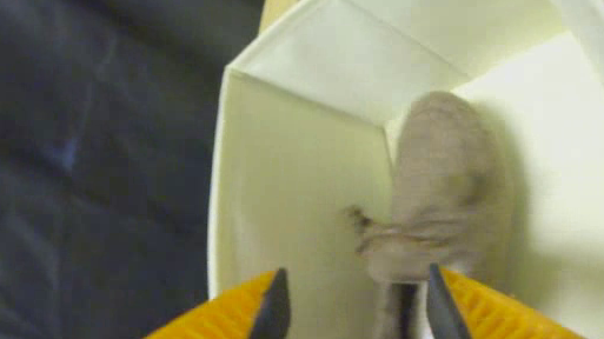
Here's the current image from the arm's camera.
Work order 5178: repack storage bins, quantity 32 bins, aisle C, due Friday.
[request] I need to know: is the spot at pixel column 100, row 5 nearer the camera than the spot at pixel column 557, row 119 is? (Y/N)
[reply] N
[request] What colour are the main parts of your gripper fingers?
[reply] Orange-yellow
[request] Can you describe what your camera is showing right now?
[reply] A blurry greyish-brown object, possibly a soft toy, lies inside a pale box with dark fabric-like material to the left, and two gripper fingers show at the bottom.
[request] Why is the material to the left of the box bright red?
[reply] It isn't red; the material to the left of the box is very dark, close to black.
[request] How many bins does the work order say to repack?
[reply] 32 bins
